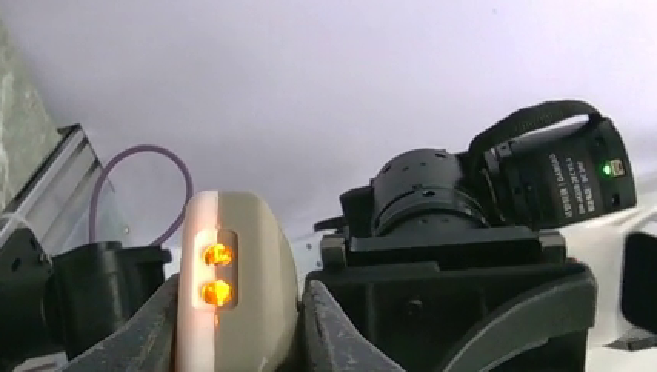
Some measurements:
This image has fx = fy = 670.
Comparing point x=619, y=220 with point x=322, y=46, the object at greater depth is point x=322, y=46.
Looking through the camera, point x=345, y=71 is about 708 mm away.
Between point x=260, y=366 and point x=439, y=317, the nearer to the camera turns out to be point x=260, y=366.
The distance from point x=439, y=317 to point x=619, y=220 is 85 mm.
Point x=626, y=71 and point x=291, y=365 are 749 mm apart.
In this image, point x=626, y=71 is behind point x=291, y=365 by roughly 652 mm.
